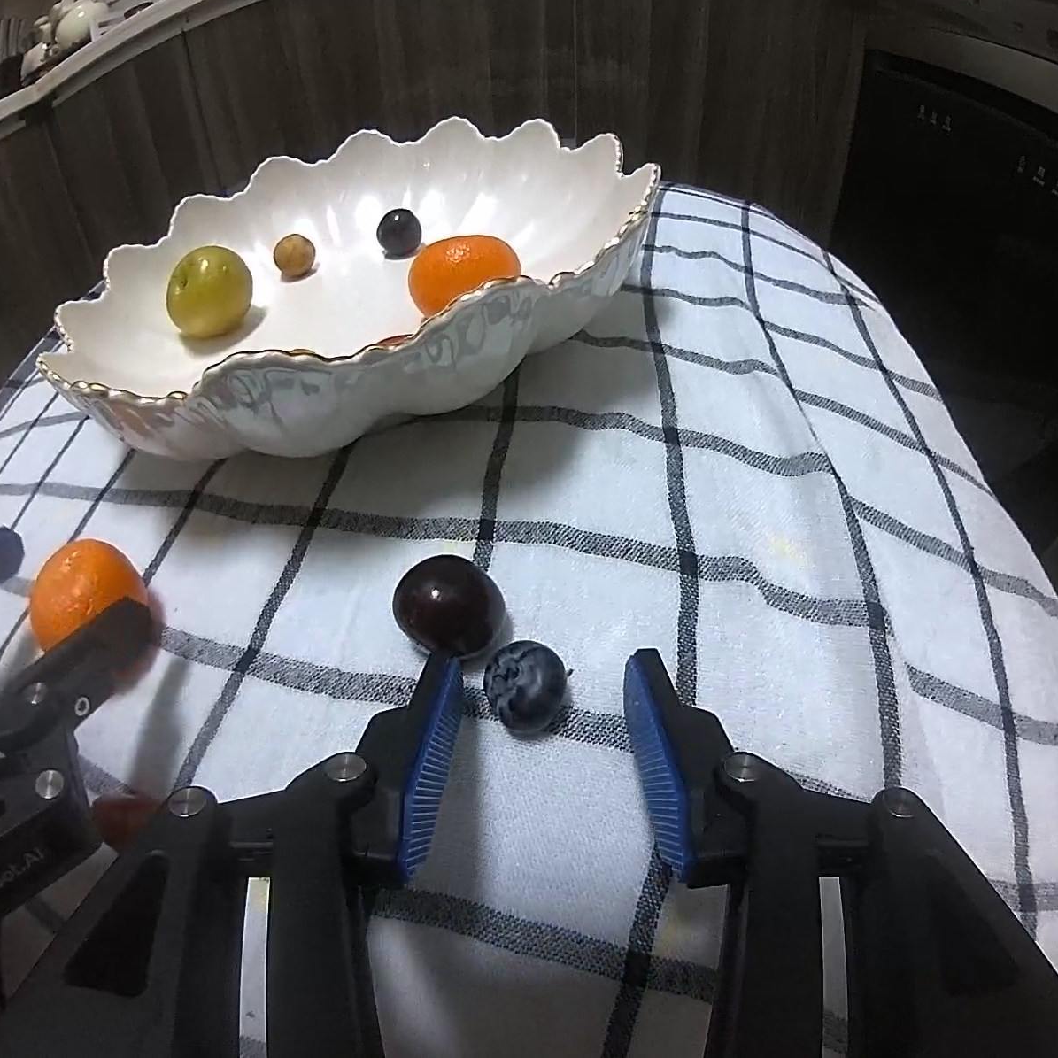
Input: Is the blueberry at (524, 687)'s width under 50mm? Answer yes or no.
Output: yes
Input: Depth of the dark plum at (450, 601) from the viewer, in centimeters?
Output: 13cm
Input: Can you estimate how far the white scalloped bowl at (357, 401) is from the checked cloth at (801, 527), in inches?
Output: 5in
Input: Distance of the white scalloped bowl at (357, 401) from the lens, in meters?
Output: 0.14m
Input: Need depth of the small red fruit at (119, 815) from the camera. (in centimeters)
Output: 9cm
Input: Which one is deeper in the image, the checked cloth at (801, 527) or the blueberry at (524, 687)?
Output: the checked cloth
